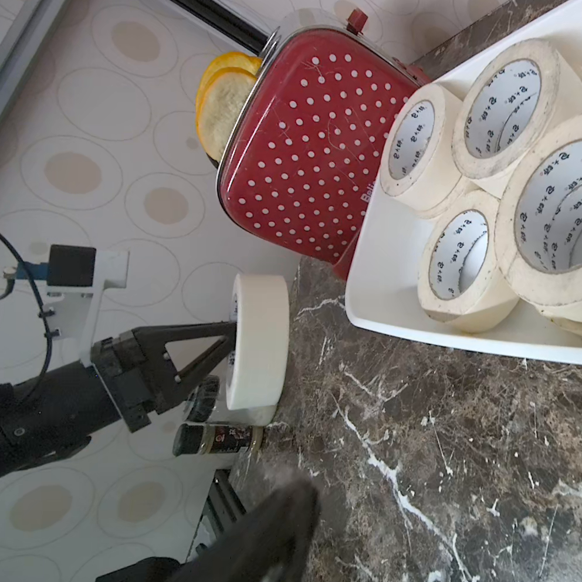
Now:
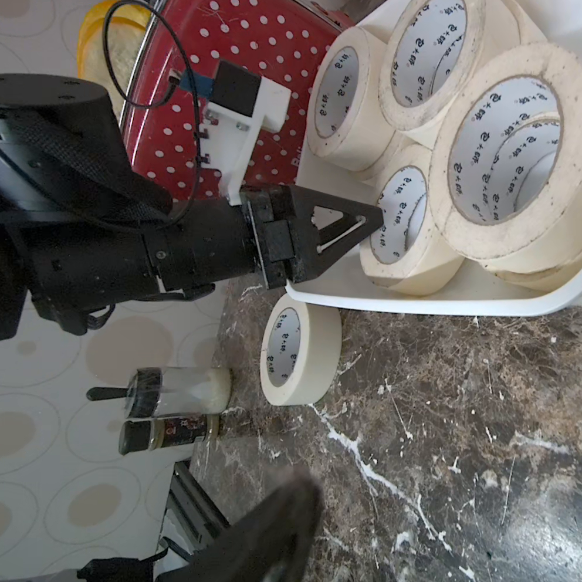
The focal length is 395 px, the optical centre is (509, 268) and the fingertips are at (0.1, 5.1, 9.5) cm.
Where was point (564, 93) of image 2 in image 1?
out of view
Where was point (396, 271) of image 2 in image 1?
[454, 307]
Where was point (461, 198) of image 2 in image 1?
[525, 245]
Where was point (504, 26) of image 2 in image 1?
[575, 92]
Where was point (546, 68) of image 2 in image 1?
out of view
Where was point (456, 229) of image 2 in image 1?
[519, 274]
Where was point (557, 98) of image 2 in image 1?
out of view
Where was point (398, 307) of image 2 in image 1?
[449, 342]
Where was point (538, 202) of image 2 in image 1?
out of view
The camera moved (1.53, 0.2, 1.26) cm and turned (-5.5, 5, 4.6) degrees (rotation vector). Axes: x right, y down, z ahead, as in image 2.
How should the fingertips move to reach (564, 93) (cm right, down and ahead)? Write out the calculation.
Match in image 1: out of view, so can't triangulate
Depth by eye ≈ 19.6 cm
Right of the camera ≈ 2.7 cm
Down from the camera ≈ -8.1 cm
Offset = (right, down, depth) - fingertips = (2.7, -8.1, 19.6) - (0.1, 5.1, 9.5) = (2.6, -13.2, 10.1) cm
If I closed now, would that point be between the fingertips? no
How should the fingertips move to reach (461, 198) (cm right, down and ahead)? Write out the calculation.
Match in image 1: (525, 245)
Lens distortion: small
With the camera's turn undone = (525, 245) rotated by (5.5, -5, -4.6) degrees = (487, 207)
Parallax in x = 487 - 461 = 26 px
Pixels from centre = 487 - 509 = -22 px
Depth = (focal length · move right - pixels from centre · move ahead) / parallax = (395 · 1.53 - (-22) · 1.26) / 26 = (604.35 - (-27.72)) / 26 = 632.07 / 26 = 24.3 cm
Right of the camera ≈ -2.9 cm
Down from the camera ≈ -4.0 cm
Offset = (right, down, depth) - fingertips = (-2.9, -4.0, 24.3) - (0.1, 5.1, 9.5) = (-3.0, -9.1, 14.8) cm
If I closed now, would that point be between the fingertips? no
